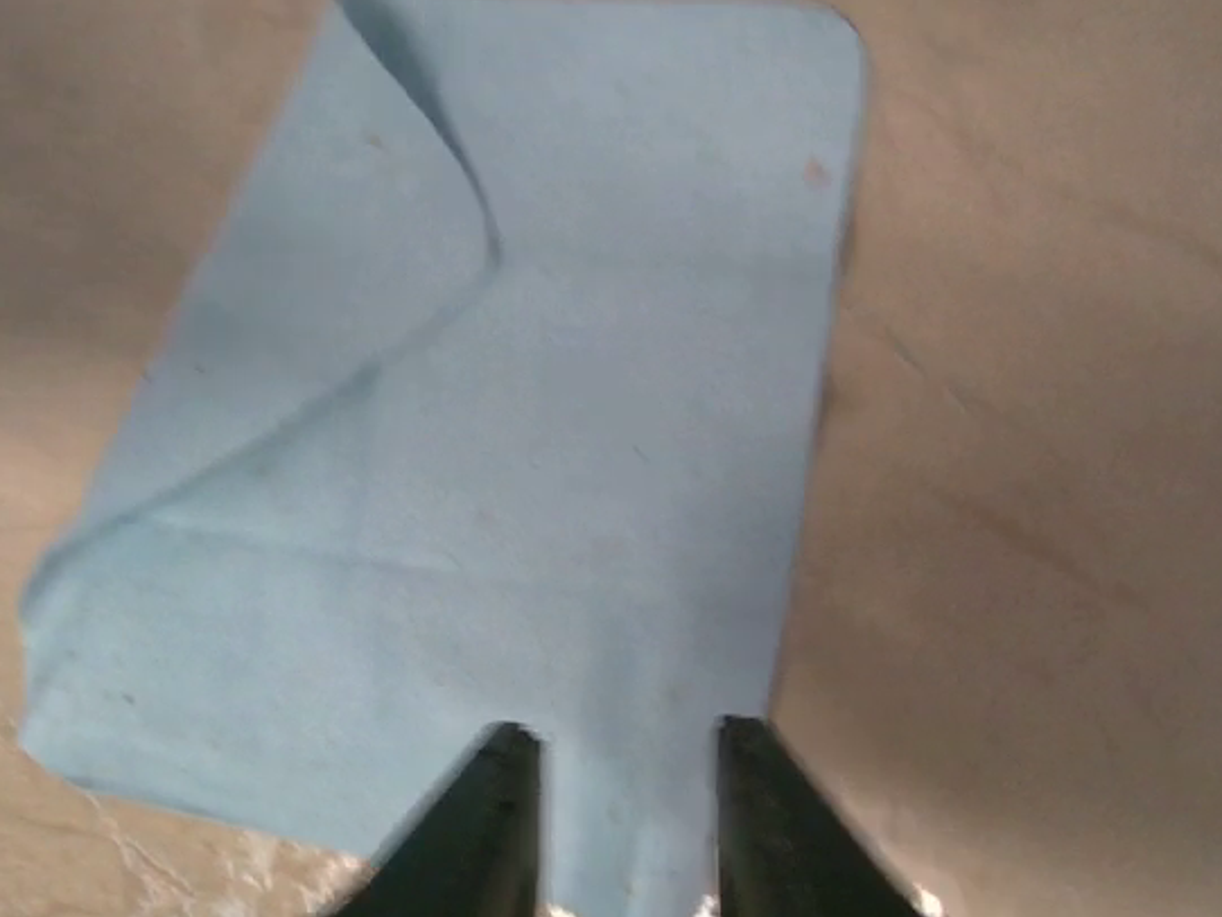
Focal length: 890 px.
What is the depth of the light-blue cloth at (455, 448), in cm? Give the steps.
True size ≈ 14.1 cm
Edges: (337, 845), (590, 1)
Apparent size = √((590 − 337)² + (845 − 1)²) = 881 px
Depth = focal length × true size ÷ apparent size = 890 × 14.1 ÷ 881 = 14.2 cm
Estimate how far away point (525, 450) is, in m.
0.136
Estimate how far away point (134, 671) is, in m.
0.154
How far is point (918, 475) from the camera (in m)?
0.124
